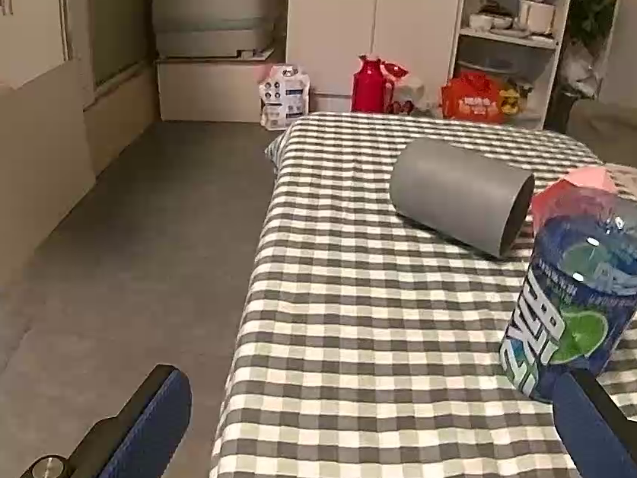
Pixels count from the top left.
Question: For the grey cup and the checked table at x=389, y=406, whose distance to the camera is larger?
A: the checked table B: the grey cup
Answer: B

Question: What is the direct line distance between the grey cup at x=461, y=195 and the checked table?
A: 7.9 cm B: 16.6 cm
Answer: B

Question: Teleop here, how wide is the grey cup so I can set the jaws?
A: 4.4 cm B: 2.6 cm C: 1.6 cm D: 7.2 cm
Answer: D

